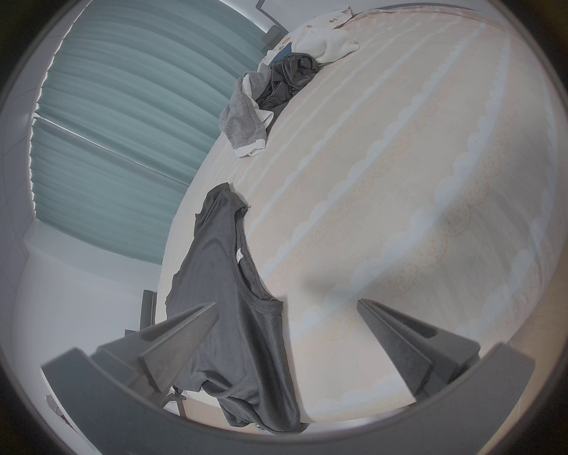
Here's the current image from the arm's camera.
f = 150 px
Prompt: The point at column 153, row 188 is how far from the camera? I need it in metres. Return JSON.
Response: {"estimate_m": 1.387}

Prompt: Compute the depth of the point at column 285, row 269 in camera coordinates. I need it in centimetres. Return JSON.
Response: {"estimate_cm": 15.9}

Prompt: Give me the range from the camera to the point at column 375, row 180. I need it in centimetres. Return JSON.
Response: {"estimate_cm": 11.7}

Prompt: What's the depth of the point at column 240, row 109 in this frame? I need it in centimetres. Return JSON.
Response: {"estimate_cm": 27.7}

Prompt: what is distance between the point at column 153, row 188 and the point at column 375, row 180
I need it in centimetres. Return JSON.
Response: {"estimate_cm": 204.0}

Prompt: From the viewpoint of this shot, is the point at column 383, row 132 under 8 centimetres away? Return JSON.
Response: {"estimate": false}

